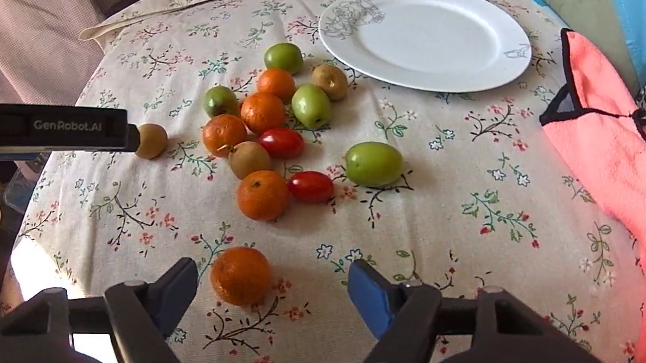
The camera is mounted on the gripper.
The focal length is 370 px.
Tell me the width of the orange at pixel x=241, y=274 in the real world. 0.032 m.
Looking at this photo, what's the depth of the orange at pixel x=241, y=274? 0.186 m.
